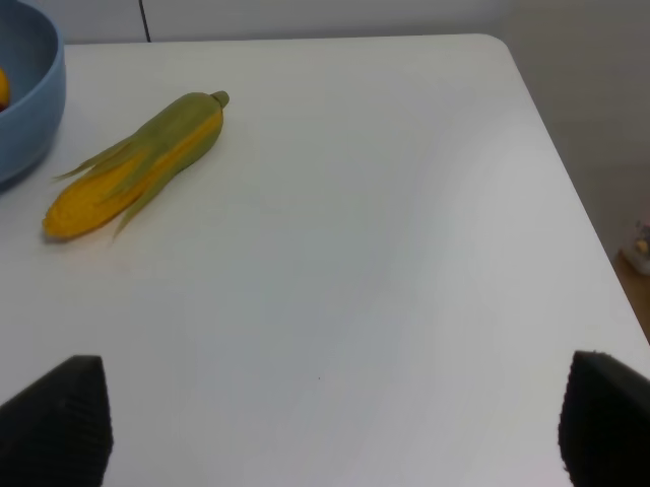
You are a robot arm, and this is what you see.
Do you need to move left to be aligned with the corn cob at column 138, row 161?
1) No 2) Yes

2

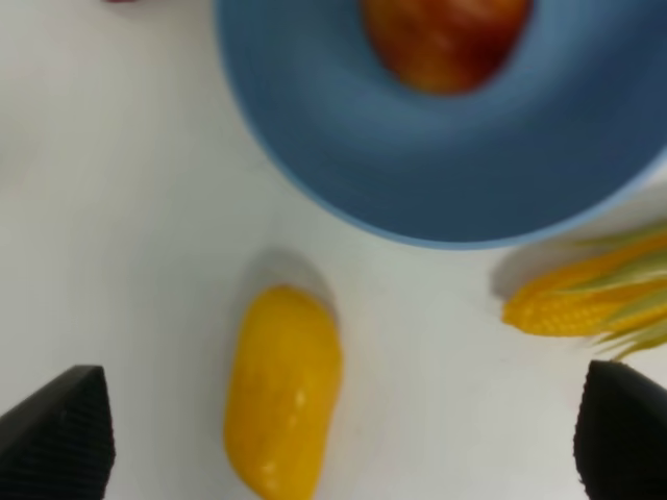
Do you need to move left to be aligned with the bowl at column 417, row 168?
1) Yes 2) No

2

